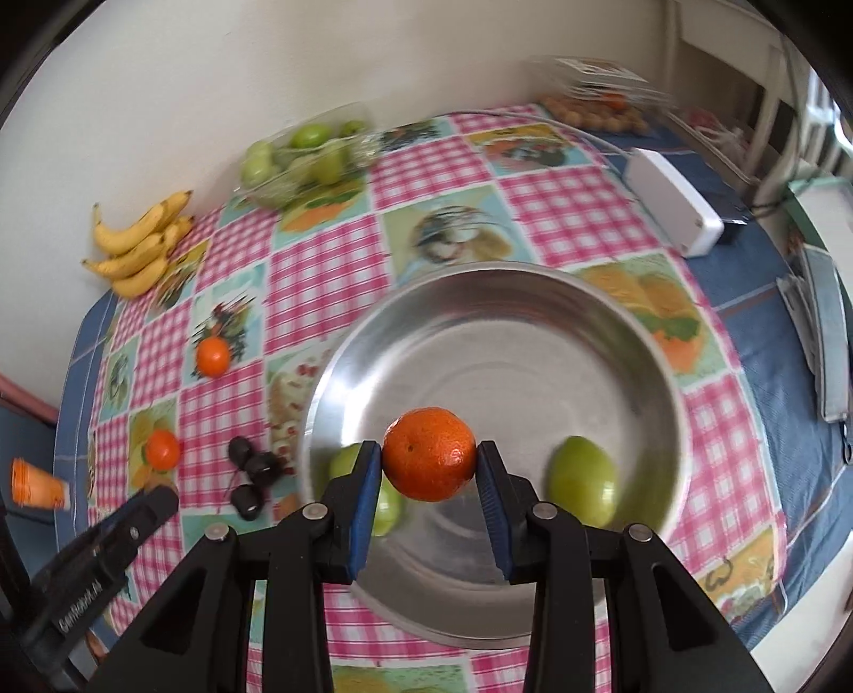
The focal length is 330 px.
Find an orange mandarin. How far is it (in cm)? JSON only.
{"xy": [429, 453], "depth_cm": 11.0}
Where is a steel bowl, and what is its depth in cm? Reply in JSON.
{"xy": [495, 304], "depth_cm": 21.8}
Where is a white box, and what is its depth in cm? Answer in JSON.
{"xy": [674, 208], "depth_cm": 20.0}
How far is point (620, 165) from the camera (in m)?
0.27
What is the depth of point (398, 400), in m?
0.22
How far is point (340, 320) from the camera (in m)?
0.26
